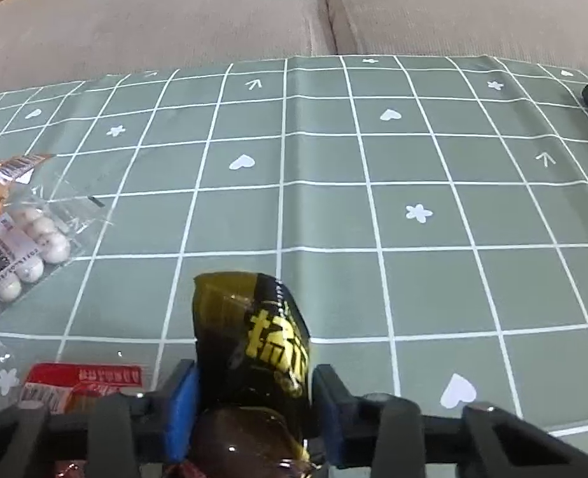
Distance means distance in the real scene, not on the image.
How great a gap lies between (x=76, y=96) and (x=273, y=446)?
1.158ft

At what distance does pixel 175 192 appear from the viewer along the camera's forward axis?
25.8 centimetres

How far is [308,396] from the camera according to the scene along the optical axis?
0.123 meters

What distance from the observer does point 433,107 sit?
312 mm

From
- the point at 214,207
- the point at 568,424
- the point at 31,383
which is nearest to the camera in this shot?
the point at 568,424

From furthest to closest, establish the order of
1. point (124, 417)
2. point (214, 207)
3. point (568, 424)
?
point (214, 207)
point (568, 424)
point (124, 417)

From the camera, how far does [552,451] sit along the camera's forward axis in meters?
0.068

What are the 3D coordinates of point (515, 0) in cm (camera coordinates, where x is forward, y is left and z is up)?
(47.5, -26.9, 28.6)

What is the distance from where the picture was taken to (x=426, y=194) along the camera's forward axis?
0.806 ft

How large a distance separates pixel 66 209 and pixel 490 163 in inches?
9.78

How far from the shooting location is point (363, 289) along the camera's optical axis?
0.670ft

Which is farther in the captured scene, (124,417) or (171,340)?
(171,340)

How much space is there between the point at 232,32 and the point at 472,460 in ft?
1.476

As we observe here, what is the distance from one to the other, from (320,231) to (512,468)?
173 mm

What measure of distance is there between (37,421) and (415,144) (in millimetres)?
255

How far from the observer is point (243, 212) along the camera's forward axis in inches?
9.57

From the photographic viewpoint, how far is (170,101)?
33.7 cm

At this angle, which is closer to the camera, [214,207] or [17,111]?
[214,207]

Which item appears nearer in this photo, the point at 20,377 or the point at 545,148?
the point at 20,377

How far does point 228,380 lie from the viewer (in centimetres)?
12.1

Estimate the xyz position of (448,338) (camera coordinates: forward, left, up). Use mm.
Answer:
(183, -63, -39)

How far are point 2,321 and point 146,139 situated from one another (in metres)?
0.154

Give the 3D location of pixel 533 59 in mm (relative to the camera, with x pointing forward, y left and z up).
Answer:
(386, -227, 170)
